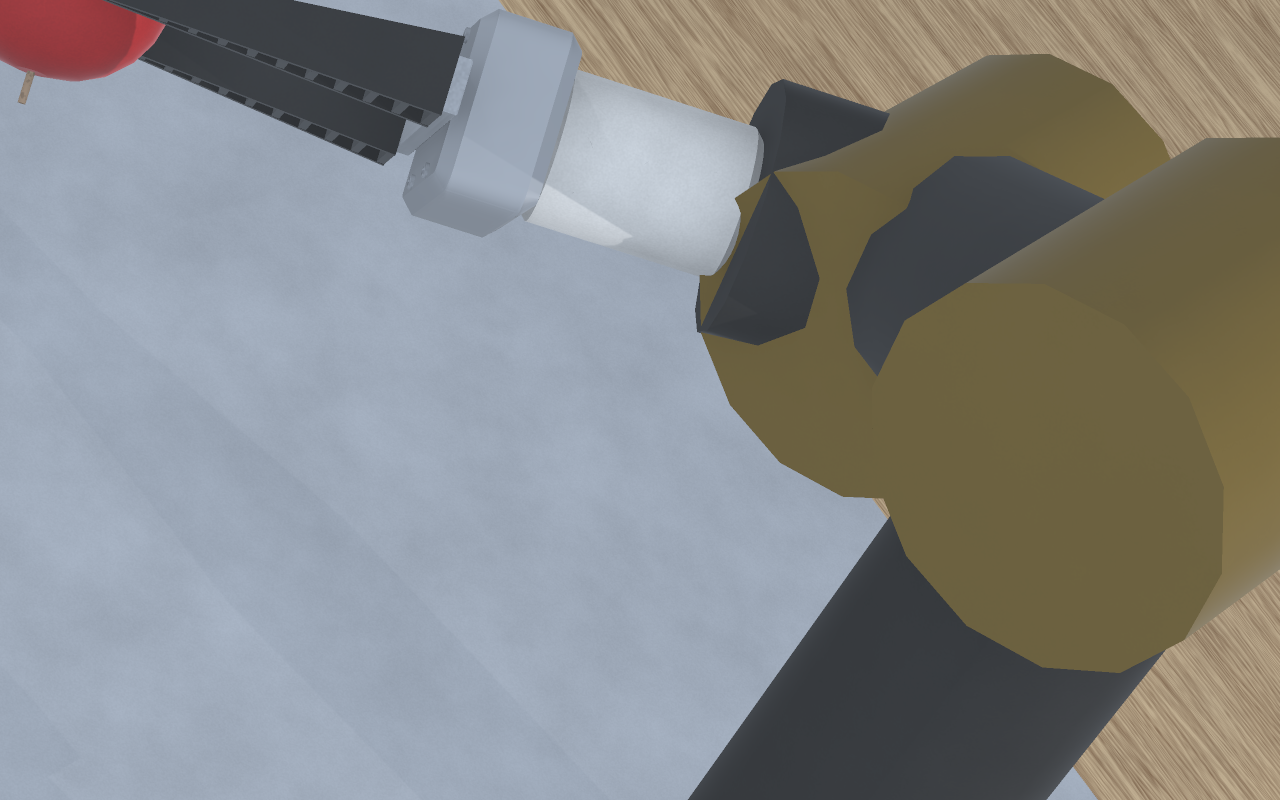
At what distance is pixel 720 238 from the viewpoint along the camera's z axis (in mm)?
1523

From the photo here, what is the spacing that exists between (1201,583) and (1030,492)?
0.05m

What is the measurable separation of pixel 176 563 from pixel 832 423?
32.7cm

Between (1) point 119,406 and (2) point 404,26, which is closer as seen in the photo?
(2) point 404,26

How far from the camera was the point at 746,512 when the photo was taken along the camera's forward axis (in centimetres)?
191.5

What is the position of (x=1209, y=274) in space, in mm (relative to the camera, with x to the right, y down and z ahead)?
(147, -32, 1261)

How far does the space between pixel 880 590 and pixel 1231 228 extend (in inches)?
5.81

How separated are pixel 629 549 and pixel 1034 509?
0.61 meters

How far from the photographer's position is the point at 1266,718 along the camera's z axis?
3238mm

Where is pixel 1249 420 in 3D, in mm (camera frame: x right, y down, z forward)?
(155, 5, 1244)

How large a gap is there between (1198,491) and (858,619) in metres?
0.15

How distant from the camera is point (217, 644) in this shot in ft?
5.73

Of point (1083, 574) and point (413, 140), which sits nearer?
point (1083, 574)

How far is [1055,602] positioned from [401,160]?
705 millimetres

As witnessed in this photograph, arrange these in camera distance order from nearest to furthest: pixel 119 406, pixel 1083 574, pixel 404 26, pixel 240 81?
pixel 1083 574 < pixel 404 26 < pixel 240 81 < pixel 119 406

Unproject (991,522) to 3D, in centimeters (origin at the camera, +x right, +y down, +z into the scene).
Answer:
(9.2, 3.2, 128.3)

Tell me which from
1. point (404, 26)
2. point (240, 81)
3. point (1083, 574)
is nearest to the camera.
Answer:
point (1083, 574)

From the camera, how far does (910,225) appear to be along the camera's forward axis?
1.46m

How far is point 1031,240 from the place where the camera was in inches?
53.43

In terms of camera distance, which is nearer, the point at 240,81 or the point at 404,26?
the point at 404,26

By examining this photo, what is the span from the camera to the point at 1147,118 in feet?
11.68

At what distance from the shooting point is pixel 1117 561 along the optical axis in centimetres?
126.1

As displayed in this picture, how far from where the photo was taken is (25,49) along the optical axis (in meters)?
1.49
